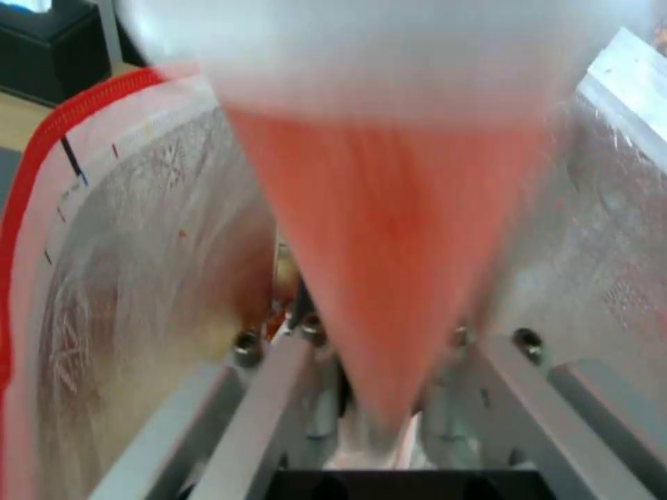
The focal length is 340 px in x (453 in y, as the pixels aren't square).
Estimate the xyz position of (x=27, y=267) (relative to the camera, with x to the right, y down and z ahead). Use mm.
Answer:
(-120, 6, 132)

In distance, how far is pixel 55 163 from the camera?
0.443 ft

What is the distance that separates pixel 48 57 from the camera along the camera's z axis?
492 mm

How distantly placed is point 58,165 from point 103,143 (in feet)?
0.07

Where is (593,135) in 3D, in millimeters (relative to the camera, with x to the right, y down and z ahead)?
(172, -56, 221)

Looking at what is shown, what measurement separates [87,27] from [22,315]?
1.909 ft

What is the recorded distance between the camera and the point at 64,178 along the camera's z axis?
14.1 centimetres

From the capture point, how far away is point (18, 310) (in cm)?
13.0

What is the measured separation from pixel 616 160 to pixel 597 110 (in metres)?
0.03

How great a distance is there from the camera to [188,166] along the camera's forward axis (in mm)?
207

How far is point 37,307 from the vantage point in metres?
0.14

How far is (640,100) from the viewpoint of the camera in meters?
0.20

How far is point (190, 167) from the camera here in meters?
0.21

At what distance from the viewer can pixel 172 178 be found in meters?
0.20

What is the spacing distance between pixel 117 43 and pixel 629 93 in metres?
0.87

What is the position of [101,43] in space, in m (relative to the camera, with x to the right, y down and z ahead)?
(-0.406, -0.270, 0.589)
